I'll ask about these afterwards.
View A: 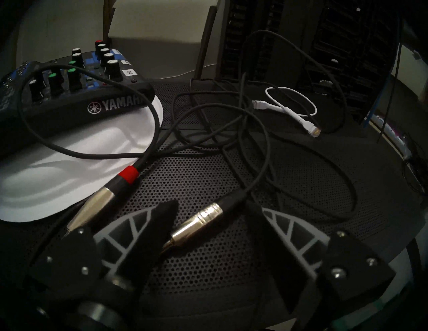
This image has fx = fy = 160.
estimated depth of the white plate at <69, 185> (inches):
4.3
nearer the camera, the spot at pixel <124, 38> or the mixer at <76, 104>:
mixer at <76, 104>
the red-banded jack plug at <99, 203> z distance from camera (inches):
4.0
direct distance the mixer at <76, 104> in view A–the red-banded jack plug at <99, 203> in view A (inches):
3.3
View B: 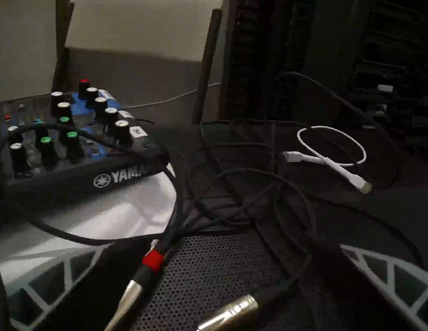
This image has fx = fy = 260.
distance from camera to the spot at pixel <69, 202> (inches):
6.8
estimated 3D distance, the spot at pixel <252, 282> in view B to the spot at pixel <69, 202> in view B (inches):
5.4
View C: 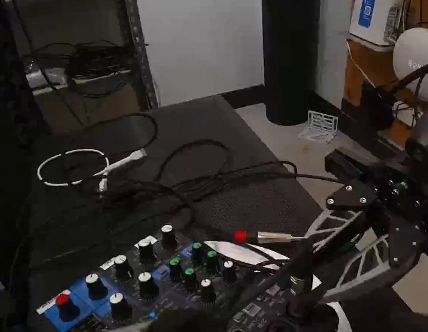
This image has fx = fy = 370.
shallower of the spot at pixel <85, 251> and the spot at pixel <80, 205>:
spot at pixel <85, 251>
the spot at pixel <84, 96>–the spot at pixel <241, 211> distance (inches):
50.8
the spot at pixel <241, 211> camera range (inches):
17.2
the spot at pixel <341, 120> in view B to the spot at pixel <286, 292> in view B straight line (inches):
13.0
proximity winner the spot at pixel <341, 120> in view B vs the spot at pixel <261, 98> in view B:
spot at pixel <341, 120> in view B
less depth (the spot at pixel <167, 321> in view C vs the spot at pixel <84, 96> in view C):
spot at pixel <167, 321> in view C
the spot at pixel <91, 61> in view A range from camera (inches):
6.6
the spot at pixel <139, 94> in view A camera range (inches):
5.5
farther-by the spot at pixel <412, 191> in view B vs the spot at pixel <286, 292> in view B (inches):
4.2
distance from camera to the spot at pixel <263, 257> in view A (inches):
4.0
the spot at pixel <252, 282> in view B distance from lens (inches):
6.6
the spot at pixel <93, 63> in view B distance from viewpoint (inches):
38.7
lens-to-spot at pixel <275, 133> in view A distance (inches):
7.9
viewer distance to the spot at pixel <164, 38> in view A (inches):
23.5
